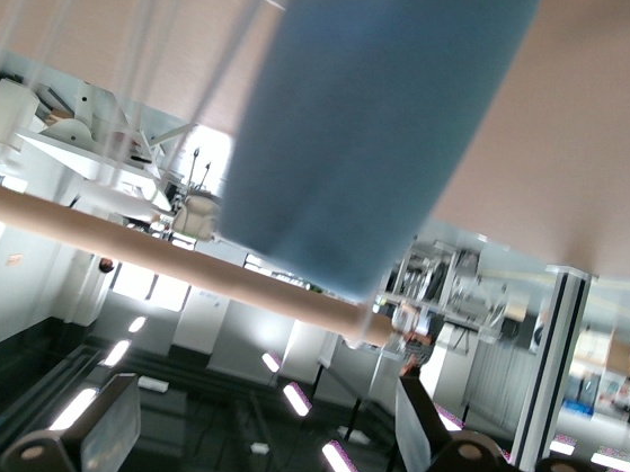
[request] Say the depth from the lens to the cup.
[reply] Around 11.6 cm
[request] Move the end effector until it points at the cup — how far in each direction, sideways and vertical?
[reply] 3.4 cm to the right / 9.7 cm up
